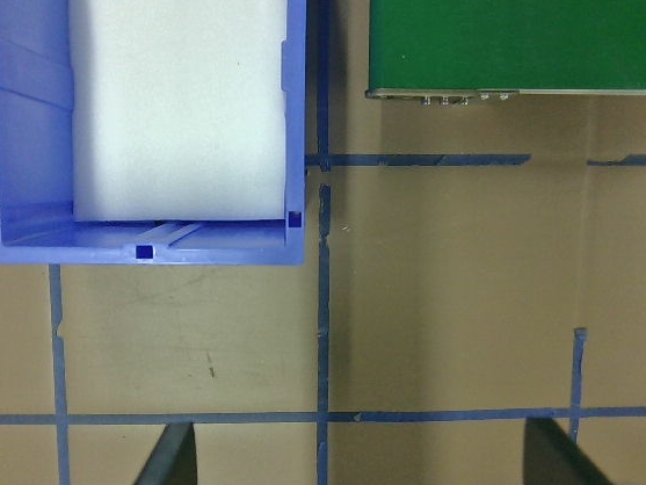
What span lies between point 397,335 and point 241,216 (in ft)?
0.587

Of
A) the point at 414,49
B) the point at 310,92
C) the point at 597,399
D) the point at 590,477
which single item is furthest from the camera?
the point at 597,399

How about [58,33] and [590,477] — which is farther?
[58,33]

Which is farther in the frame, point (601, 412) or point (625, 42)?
point (601, 412)

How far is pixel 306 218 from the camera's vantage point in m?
0.474

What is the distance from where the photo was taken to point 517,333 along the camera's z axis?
0.494 m

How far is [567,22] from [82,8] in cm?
36.9

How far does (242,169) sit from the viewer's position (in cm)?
43.6

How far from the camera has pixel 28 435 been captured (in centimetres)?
49.2

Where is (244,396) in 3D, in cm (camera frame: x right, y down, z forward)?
(-7.3, 14.1, 49.3)

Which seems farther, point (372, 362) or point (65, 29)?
point (372, 362)

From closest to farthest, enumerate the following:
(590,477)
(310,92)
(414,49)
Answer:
1. (590,477)
2. (414,49)
3. (310,92)

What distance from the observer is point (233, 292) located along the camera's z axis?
480mm

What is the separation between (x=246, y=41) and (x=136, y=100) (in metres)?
0.100

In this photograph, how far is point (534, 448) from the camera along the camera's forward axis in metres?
0.135

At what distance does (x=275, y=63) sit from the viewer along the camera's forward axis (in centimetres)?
42.8

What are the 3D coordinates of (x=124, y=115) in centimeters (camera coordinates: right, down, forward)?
(-15.9, -10.2, 42.7)

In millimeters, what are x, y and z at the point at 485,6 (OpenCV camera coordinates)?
(118, -172, 390)

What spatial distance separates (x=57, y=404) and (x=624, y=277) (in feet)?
1.738

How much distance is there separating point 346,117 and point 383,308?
0.565 feet

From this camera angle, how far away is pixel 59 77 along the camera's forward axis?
0.401 meters

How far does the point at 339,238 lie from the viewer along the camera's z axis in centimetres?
47.7

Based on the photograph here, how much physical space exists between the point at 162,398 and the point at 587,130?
1.473ft
